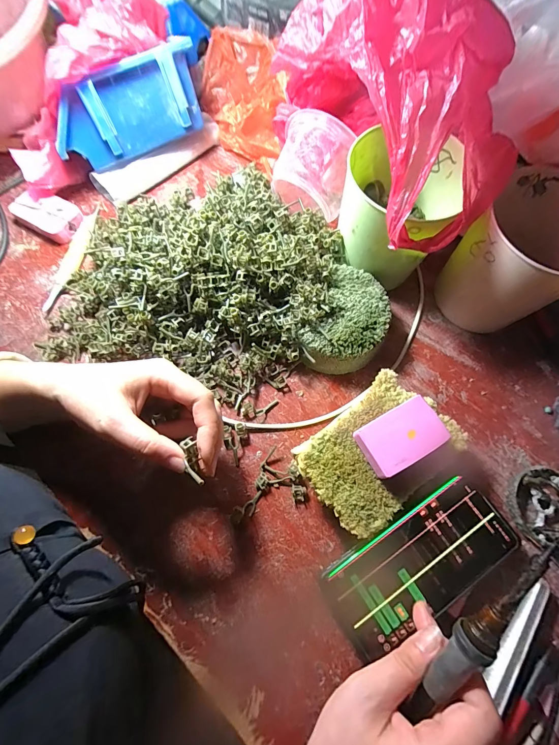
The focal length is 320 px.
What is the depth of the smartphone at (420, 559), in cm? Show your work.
Edge pixels: (338, 623), (498, 511)
True span across the line of sight ~ 16.7 cm
Apparent span = sqrt((498 - 338)**2 + (623 - 511)**2) = 195 px
Distance from the camera = focal length * true span / apparent span = 320 * 16.7 / 195 = 27.4 cm
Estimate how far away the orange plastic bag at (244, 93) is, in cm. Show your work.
Edge pixels: (251, 29), (238, 155)
True span across the line of sight ~ 17.3 cm
Apparent span = sqrt((251 - 238)**2 + (155 - 29)**2) = 127 px
Distance from the camera = focal length * true span / apparent span = 320 * 17.3 / 127 = 43.6 cm
